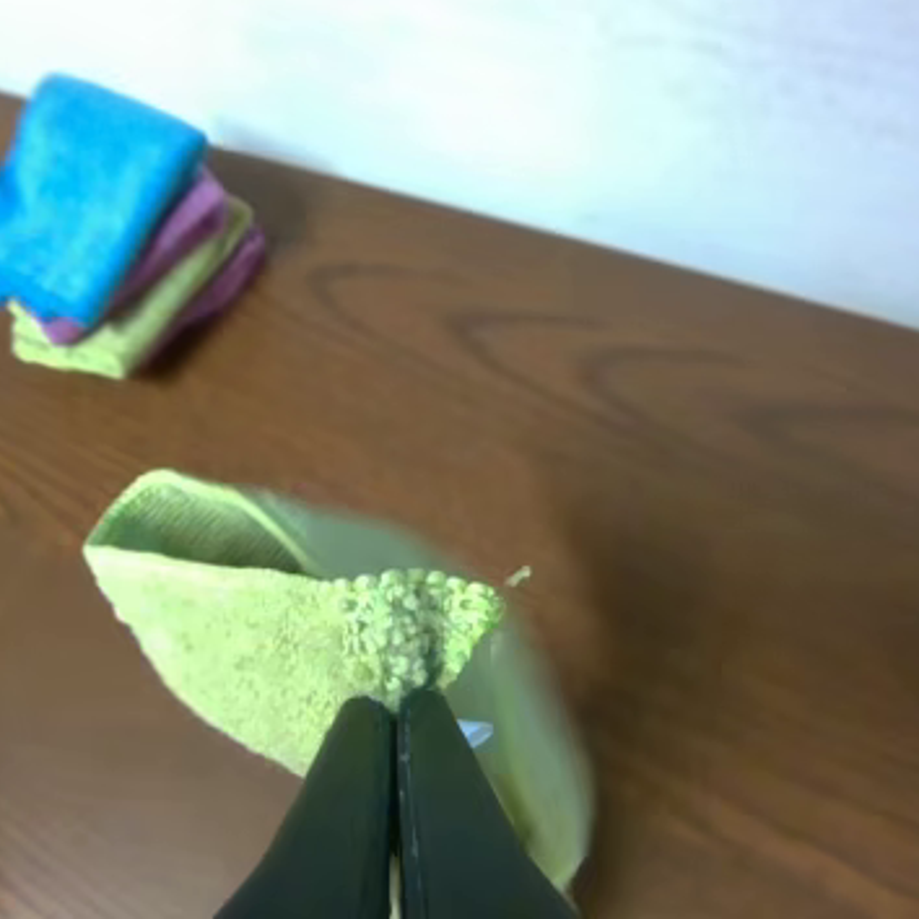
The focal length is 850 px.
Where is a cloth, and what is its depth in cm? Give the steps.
Position in the image: (97, 167)
Opposite edges: (17, 299), (133, 102)
Apparent size = √((133 − 17)² + (299 − 102)²) = 229 px
Physical size ≈ 14.6 cm
Distance = focal length × physical size / apparent size = 850 × 14.6 / 229 = 54.2 cm
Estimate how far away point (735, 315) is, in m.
0.55
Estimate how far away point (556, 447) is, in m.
0.51
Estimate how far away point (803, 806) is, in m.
0.40
